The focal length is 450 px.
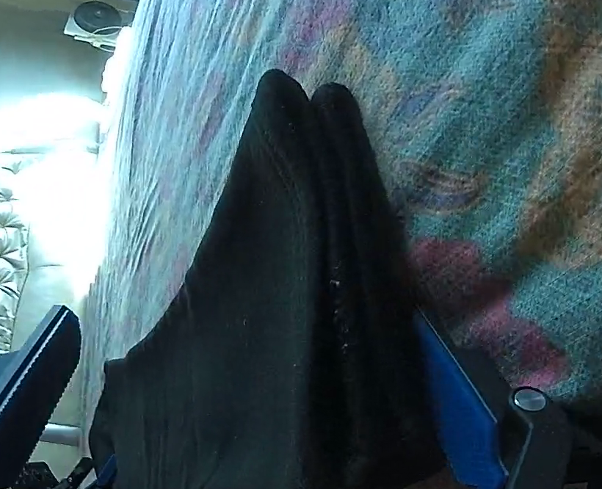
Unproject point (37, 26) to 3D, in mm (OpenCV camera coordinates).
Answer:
(-1973, -1617, 2711)

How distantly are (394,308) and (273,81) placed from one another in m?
0.13

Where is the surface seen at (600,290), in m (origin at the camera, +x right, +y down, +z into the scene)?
(0.074, 0.014, 0.094)

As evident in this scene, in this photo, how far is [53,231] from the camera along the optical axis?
1.67 meters

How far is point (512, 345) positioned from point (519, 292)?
0.01 m

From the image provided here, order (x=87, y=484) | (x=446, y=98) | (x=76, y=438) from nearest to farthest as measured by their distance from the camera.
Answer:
1. (x=446, y=98)
2. (x=87, y=484)
3. (x=76, y=438)

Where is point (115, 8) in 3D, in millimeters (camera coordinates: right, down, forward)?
(-1357, -1747, 2844)

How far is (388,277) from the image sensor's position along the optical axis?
0.15 meters

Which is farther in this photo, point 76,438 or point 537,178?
point 76,438

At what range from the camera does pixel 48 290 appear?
1523 mm

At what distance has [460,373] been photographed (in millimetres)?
103

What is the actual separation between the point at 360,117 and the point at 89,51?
3.21 meters

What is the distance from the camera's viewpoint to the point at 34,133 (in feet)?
6.33

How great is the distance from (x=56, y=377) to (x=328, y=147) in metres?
0.14

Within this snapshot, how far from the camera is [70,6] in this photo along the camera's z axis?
2.85 m

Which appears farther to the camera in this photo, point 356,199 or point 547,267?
point 356,199

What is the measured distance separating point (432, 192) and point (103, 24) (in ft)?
10.58

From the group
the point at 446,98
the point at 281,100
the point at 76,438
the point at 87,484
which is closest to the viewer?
the point at 446,98

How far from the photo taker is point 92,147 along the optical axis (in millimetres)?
1955

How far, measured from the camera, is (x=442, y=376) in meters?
0.11

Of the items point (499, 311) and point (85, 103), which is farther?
point (85, 103)

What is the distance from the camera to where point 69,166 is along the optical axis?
1864 mm

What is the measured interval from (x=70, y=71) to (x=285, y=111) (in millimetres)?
2990
